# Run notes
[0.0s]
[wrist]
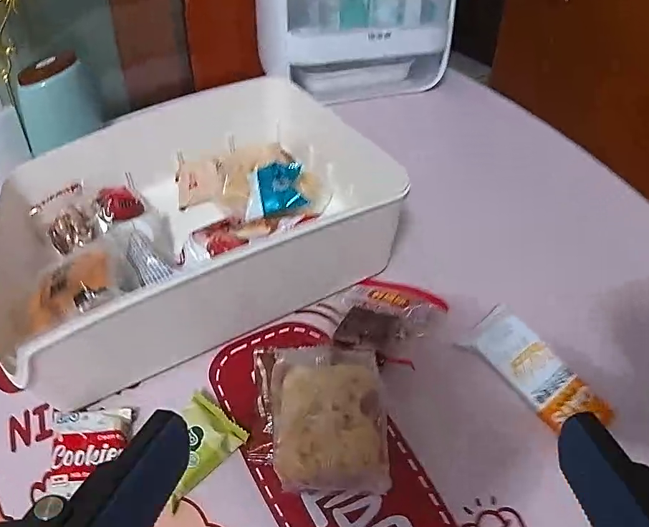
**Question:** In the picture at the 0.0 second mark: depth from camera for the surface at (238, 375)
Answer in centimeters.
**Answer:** 29.8 cm

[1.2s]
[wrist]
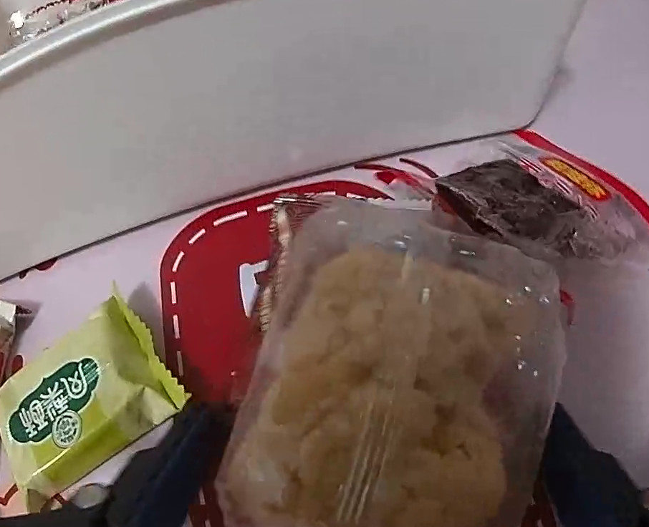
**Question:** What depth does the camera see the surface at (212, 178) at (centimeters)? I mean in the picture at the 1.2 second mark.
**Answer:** 15.2 cm

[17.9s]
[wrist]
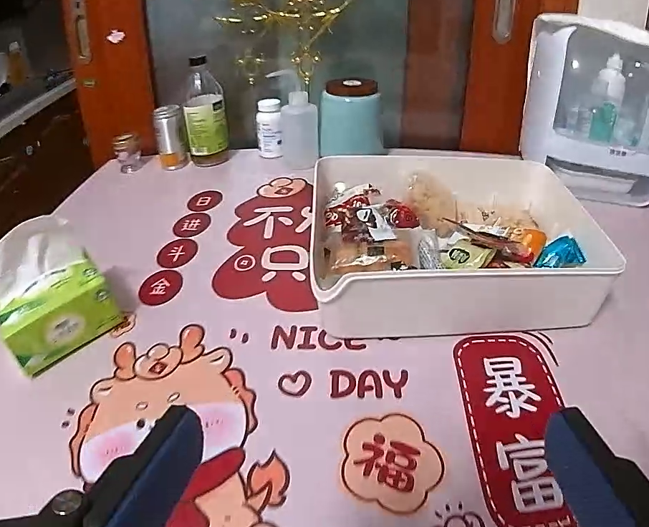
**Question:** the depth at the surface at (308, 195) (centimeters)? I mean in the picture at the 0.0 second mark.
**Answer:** 39.4 cm

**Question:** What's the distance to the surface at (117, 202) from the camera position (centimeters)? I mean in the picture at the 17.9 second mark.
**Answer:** 67.6 cm

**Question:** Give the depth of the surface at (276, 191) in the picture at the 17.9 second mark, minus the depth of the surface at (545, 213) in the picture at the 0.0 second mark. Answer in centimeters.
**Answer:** 25.3 cm

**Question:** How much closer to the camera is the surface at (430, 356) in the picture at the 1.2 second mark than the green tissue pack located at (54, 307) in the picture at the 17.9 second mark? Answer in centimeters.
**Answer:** 29.6 cm

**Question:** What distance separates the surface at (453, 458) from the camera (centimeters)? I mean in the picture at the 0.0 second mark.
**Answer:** 25.0 cm

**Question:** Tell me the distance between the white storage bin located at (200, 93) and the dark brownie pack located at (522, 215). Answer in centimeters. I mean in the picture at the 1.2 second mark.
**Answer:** 10.5 cm

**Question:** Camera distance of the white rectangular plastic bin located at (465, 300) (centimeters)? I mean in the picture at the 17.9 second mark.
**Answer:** 38.3 cm

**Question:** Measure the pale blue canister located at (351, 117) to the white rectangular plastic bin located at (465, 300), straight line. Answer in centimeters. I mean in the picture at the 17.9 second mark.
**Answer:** 40.6 cm

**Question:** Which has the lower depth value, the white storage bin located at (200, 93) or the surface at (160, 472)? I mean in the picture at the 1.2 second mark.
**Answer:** the surface at (160, 472)

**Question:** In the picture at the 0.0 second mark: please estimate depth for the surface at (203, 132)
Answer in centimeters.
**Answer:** 44.3 cm

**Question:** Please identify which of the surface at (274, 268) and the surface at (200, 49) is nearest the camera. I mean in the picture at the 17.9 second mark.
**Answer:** the surface at (274, 268)

